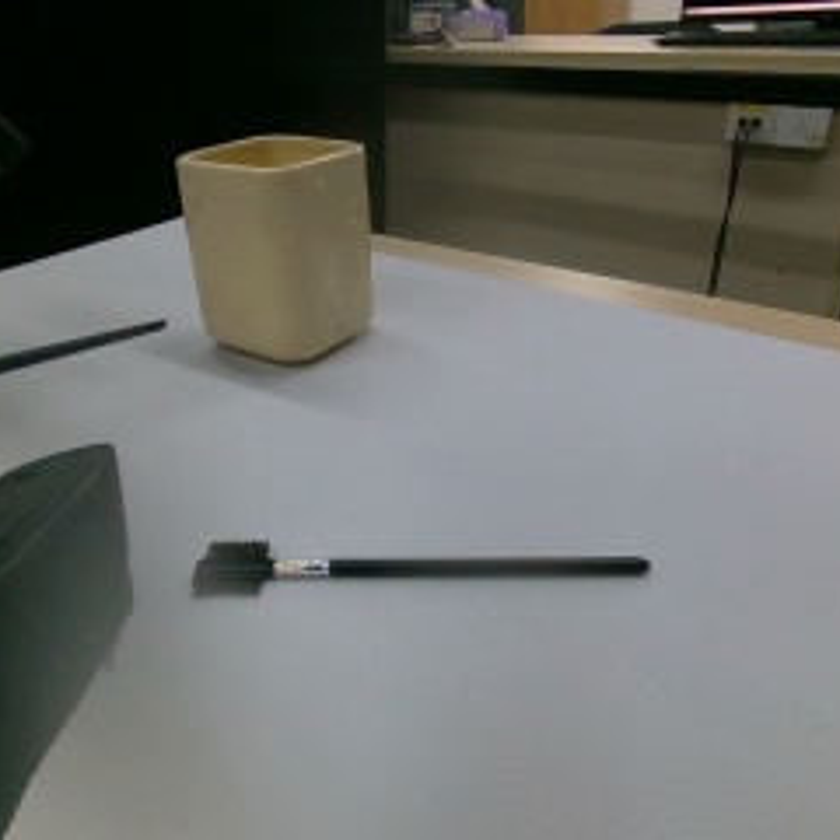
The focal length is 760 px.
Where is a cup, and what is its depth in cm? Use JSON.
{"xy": [274, 201], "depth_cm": 37.7}
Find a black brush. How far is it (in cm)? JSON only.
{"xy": [239, 565], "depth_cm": 27.5}
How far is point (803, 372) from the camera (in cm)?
40.4
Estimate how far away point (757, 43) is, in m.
1.373
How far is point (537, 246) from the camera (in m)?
1.678
